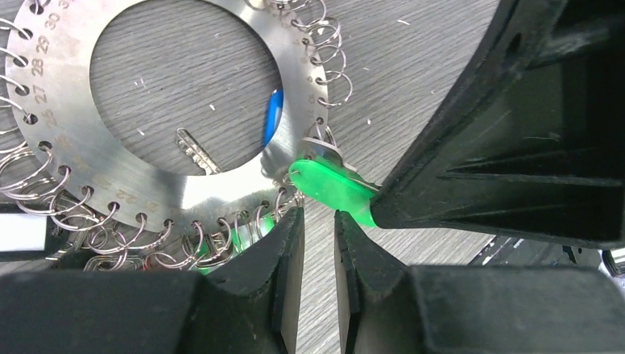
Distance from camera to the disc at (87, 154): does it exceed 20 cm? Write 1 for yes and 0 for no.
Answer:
0
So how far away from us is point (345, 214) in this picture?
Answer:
13.6 cm.
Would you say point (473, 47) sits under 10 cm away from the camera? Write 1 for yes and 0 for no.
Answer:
0
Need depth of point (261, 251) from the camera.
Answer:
9.8 cm.
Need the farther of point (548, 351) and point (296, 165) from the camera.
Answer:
Point (296, 165).
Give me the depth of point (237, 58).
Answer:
18.2 cm.
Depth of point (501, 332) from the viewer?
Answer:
3.0 cm.
